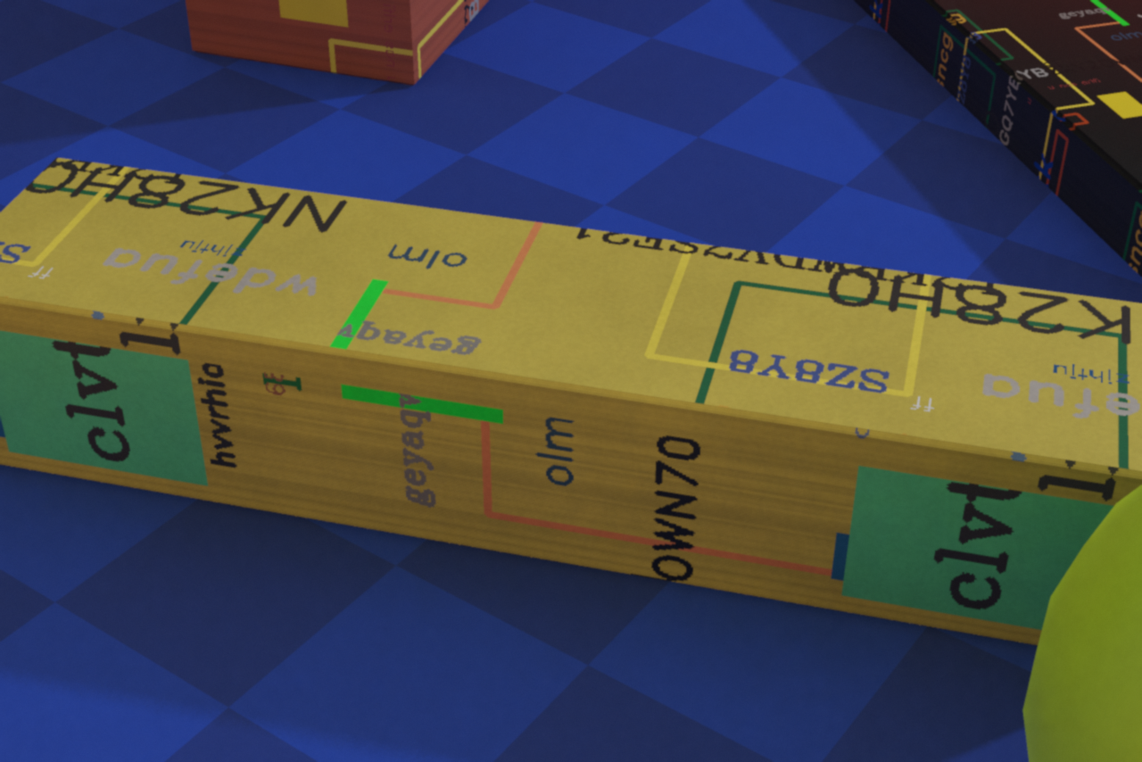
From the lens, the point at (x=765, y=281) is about 0.28 metres away.
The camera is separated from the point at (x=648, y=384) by 0.25 metres.
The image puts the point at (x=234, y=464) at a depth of 0.28 metres.
